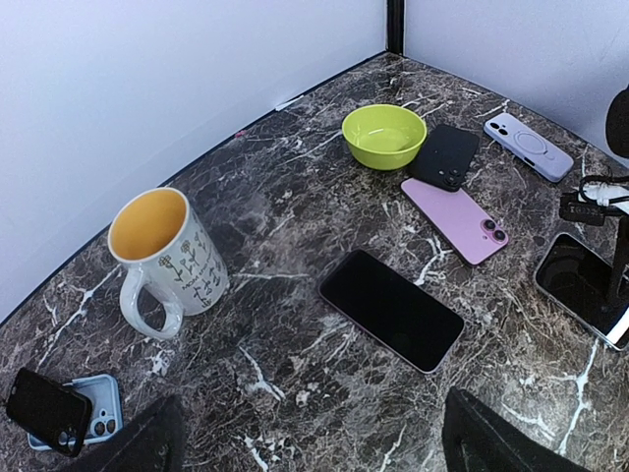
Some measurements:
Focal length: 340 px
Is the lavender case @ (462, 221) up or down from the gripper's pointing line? down
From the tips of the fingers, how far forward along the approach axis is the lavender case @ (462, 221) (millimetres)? 286 mm
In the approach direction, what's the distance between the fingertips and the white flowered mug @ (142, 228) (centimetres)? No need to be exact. 23 cm
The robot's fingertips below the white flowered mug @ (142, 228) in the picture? yes
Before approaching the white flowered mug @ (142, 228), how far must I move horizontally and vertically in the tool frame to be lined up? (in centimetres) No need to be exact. left: 17 cm, down: 4 cm
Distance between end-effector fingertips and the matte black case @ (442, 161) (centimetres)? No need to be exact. 41 cm
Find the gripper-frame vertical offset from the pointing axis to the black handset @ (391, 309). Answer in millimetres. down: 109 mm
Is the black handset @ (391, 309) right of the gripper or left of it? right
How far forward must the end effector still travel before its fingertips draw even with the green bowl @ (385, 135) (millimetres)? 426 mm
